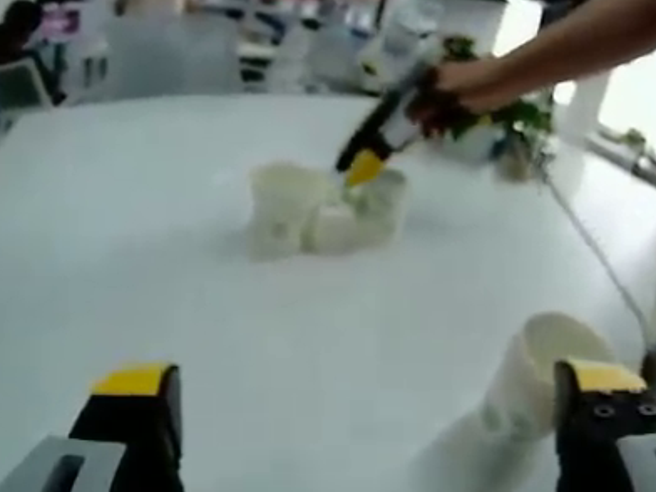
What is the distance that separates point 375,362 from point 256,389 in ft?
0.329

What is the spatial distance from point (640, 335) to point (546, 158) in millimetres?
600

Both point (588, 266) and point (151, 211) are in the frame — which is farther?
point (588, 266)

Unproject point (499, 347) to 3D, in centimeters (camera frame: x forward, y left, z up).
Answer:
(31.2, -16.5, -10.3)

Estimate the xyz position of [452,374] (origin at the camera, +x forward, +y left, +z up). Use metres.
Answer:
(0.280, -0.105, -0.112)

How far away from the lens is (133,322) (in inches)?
10.63

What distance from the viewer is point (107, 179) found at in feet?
1.511

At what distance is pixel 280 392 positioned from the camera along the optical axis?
246mm

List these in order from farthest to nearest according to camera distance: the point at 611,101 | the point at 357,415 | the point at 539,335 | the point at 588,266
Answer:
the point at 611,101, the point at 588,266, the point at 357,415, the point at 539,335

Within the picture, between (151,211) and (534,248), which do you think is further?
(534,248)

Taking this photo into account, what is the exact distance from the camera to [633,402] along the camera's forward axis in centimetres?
6.5

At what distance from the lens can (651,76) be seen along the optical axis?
2875mm

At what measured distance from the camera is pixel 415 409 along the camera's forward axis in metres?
0.248

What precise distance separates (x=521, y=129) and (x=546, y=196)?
0.179 meters

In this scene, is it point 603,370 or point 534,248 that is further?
point 534,248

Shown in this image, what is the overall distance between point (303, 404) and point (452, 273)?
0.251 meters

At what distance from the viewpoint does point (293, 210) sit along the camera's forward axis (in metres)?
0.372

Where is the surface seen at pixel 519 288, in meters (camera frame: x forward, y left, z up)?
(0.400, -0.239, -0.058)

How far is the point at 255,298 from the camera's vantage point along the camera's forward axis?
0.326 metres

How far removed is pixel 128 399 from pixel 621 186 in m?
1.618

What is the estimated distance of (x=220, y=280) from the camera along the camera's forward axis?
338mm

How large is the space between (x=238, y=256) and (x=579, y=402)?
344 millimetres

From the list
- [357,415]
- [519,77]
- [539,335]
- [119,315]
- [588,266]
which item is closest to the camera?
[539,335]
